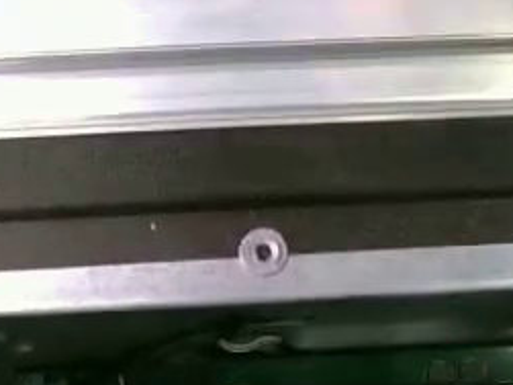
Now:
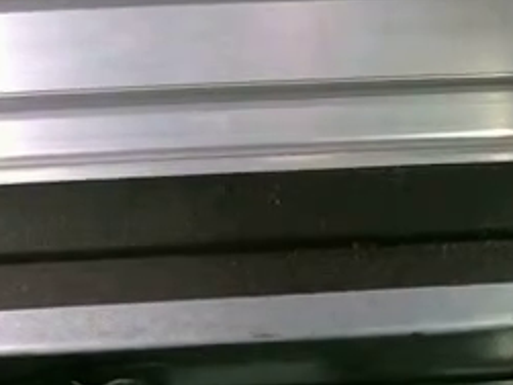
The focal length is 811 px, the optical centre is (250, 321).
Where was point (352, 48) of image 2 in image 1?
[464, 4]
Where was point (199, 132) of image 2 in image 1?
[311, 89]
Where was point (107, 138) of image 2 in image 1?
[218, 95]
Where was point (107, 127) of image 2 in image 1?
[218, 84]
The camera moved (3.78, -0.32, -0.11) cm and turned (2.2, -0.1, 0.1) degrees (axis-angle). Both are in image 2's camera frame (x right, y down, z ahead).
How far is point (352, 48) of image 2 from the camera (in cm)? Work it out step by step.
In image 1: (464, 4)
Lens distortion: small
Corrected for the turn = (464, 4) rotated by (-2.2, 0.1, -0.1) degrees = (462, 39)
Parallax in x = 462 - 352 = 110 px
Pixels from centre = 462 - 250 = 212 px
Depth = (focal length * move right - pixels from centre * move ahead) / parallax = (811 * 3.78 - 212 * (-0.11)) / 110 = (3065.58 - (-23.32)) / 110 = 3088.9 / 110 = 28.1 cm
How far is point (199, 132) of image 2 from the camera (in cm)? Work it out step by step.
In image 1: (311, 89)
Lens distortion: small
Corrected for the turn = (311, 89) rotated by (-2.2, 0.1, -0.1) degrees = (311, 122)
Parallax in x = 311 - 199 = 112 px
Pixels from centre = 311 - 250 = 61 px
Depth = (focal length * move right - pixels from centre * move ahead) / parallax = (811 * 3.78 - 61 * (-0.11)) / 112 = (3065.58 - (-6.71)) / 112 = 3072.29 / 112 = 27.4 cm
